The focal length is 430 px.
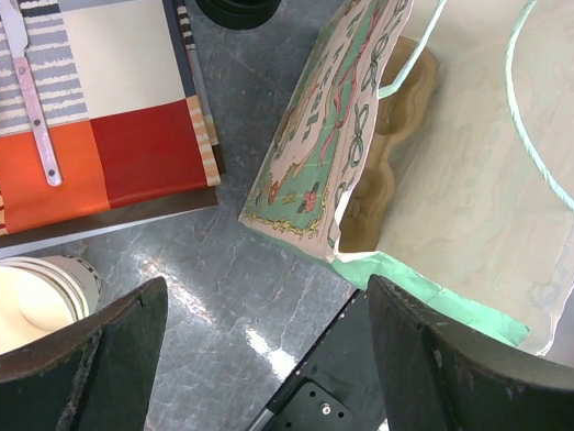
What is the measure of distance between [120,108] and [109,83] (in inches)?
0.98

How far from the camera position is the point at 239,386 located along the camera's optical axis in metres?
0.436

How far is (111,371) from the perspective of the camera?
3.76 inches

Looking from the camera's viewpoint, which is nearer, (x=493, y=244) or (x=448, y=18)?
(x=493, y=244)

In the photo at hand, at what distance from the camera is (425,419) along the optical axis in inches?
3.57

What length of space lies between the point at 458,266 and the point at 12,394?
25.9 centimetres

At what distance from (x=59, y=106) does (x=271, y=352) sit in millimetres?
314

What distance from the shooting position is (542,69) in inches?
10.61

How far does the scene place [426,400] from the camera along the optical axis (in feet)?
0.294

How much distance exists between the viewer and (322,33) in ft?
1.378

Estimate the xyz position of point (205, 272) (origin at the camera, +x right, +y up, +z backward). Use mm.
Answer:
(-81, -56, -425)

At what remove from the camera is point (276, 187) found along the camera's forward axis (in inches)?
12.25

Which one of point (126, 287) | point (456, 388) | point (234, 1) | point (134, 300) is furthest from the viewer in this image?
point (126, 287)

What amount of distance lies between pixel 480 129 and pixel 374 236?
0.126 m

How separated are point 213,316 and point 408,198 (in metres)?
0.219

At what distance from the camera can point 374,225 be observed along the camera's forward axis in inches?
15.35

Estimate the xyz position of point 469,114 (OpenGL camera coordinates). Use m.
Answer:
(0.141, 0.078, -0.340)

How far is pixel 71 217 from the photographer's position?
390 millimetres

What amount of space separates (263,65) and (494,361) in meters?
0.398

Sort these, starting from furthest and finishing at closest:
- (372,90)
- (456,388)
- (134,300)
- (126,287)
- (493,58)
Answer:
(126,287) > (493,58) > (372,90) > (134,300) > (456,388)

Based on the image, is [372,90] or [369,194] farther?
[369,194]

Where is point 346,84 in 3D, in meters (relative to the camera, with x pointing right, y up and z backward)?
(0.029, 0.065, -0.216)

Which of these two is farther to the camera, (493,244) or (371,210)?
(371,210)
